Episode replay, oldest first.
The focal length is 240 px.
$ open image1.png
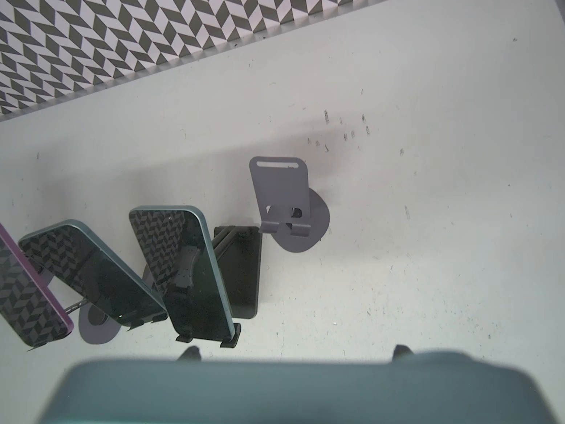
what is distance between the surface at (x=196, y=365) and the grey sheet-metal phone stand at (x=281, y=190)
19.5 centimeters
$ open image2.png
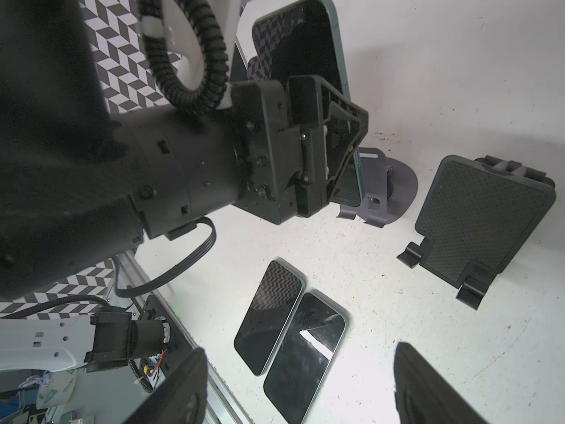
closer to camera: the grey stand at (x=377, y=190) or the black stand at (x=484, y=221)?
the black stand
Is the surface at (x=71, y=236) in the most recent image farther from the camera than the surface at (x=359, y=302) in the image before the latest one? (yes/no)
no
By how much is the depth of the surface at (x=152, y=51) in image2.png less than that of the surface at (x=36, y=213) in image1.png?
35.4 centimeters
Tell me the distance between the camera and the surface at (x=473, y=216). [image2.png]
17.4 centimeters
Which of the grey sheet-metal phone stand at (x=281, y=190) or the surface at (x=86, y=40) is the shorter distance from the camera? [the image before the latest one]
the grey sheet-metal phone stand at (x=281, y=190)
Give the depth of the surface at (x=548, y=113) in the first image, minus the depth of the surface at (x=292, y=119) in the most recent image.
15.2 centimeters
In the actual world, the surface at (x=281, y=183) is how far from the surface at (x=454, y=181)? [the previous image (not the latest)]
21.2 centimeters
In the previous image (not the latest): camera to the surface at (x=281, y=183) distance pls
23.7 centimeters
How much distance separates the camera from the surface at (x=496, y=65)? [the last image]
27.7 centimeters
